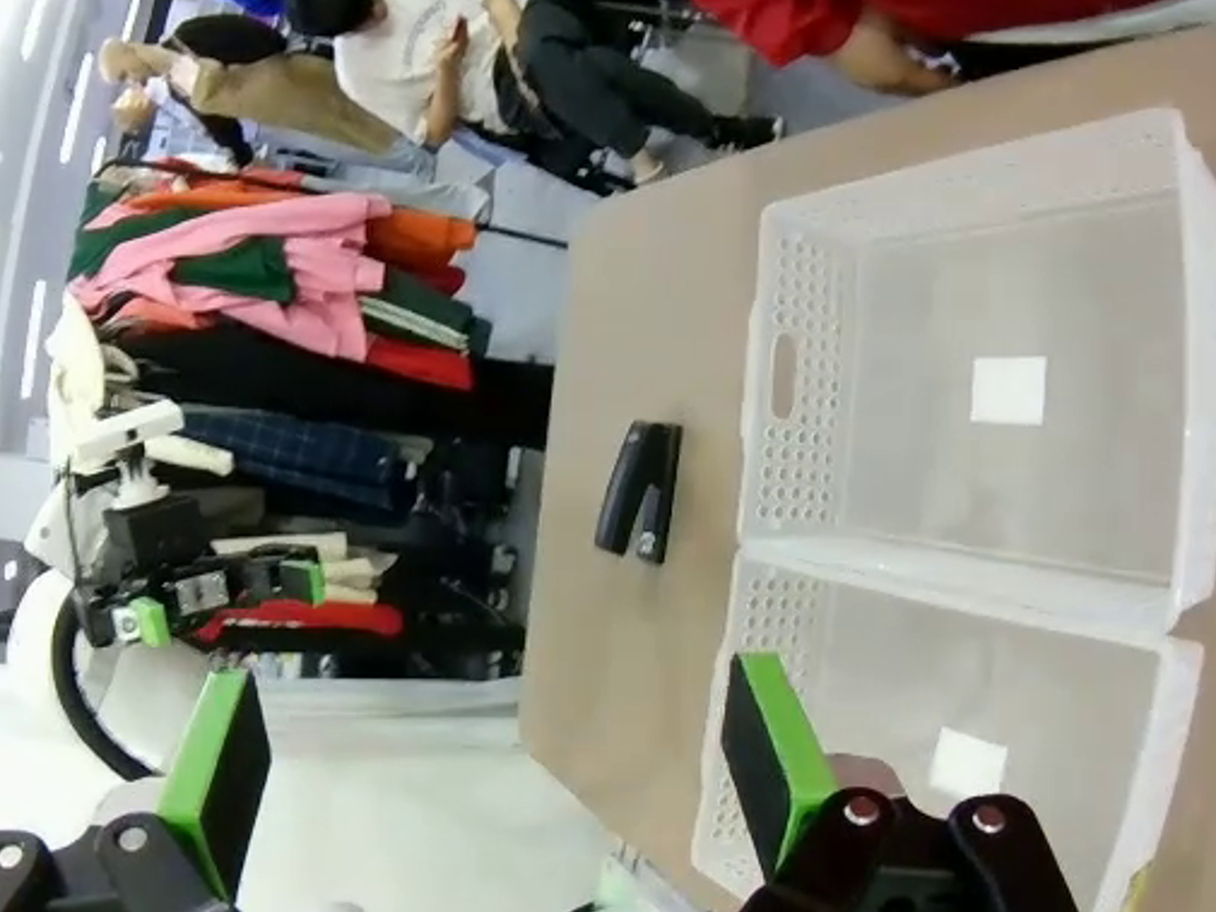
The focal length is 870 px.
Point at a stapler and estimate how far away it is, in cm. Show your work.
Location: (636, 492)
Edges: (608, 486), (673, 495)
Apparent size = √((673 − 608)² + (495 − 486)²) = 66 px
Physical size ≈ 5.5 cm
Distance = focal length × physical size / apparent size = 870 × 5.5 / 66 = 72.5 cm
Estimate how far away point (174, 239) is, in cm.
169.1
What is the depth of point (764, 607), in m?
0.51
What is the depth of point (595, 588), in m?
0.82
